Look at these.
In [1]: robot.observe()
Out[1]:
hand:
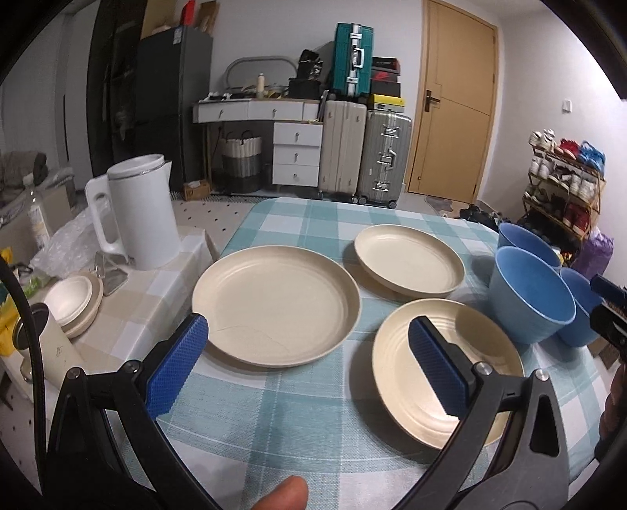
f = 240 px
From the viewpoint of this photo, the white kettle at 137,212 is 44.8 centimeters away.
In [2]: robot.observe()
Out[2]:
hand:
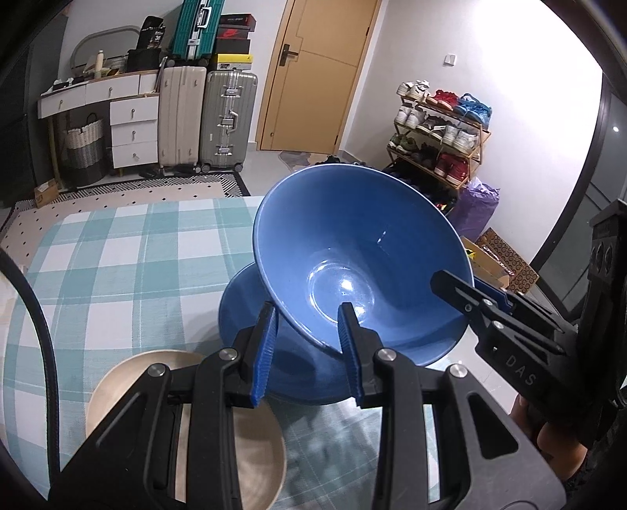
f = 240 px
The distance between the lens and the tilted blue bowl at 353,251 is 25.1 centimeters.
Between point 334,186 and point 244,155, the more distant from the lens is point 244,155.
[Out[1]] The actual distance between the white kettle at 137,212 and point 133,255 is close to 12.2 centimeters.
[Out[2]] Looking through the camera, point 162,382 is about 6.6 centimeters away.
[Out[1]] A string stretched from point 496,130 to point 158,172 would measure 358.1 centimeters.
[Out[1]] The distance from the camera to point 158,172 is 45.5 centimeters.
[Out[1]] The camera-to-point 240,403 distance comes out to 20.2 centimeters.
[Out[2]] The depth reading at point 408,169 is 216.8 centimeters.
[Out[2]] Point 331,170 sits 22.8 centimeters from the camera.
